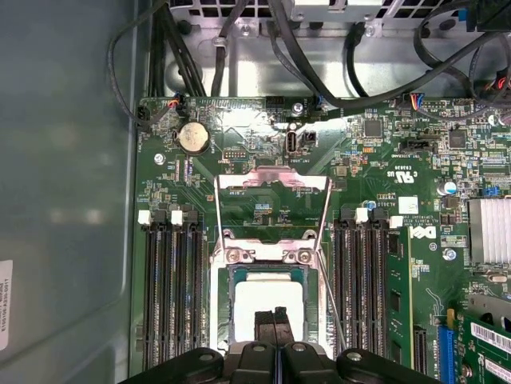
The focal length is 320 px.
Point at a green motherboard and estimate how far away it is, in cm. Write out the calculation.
Location: (400, 174)
Edges: (134, 234), (471, 242)
Size in the image = √((471 - 134)² + (242 - 234)²) = 337 px
Actual size ≈ 22.6 cm
Depth = focal length · actual size / size in the image = 320 · 22.6 / 337 = 21.5 cm
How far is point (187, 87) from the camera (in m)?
0.231
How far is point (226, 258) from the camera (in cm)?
20.5
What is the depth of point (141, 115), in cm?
21.3
